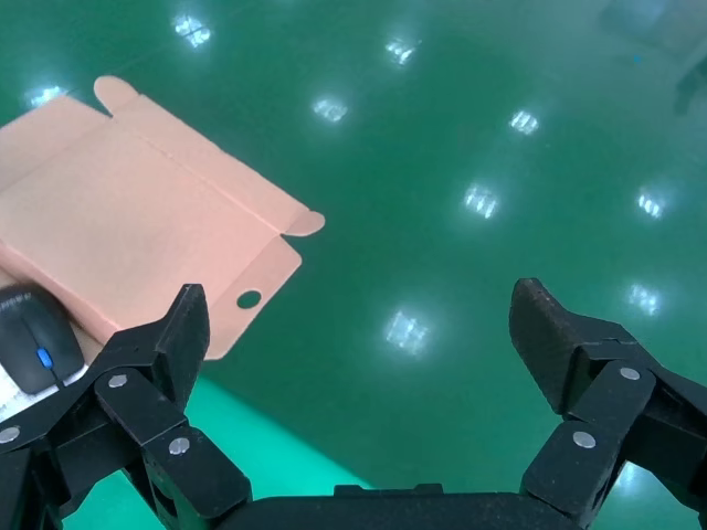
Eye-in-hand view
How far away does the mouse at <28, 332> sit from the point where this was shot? 0.386 m
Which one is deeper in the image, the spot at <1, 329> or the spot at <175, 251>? the spot at <175, 251>
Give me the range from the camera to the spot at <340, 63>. 0.667 m
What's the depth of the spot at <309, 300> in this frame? 0.488 m
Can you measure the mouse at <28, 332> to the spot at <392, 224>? 0.375 m
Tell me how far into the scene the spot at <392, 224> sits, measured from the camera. 0.559 m
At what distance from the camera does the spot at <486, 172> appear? 0.633 m
